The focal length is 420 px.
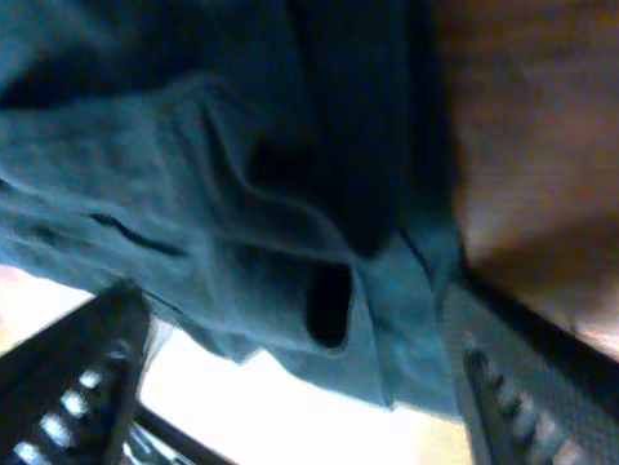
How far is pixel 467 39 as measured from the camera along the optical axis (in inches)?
2.54

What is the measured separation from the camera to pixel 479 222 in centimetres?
8.2

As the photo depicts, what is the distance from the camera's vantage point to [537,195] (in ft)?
0.24

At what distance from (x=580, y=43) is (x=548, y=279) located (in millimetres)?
43

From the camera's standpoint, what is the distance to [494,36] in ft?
0.21

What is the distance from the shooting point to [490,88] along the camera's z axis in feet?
0.22

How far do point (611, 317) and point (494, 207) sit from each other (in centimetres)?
3.0

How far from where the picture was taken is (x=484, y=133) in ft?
0.23

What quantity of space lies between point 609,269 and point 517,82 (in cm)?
3.7

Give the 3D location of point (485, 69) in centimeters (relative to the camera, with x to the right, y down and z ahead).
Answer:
(2.8, -2.6, 6.6)

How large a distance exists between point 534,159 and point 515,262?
0.02 meters

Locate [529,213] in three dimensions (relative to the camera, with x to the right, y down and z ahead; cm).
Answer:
(4.0, -0.3, 7.6)

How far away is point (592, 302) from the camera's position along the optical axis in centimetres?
7.9

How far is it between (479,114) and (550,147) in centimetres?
1.2

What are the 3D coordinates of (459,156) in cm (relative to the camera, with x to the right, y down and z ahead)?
(2.7, -1.3, 7.5)

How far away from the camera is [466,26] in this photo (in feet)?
0.21

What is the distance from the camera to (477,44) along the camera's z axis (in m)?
0.06
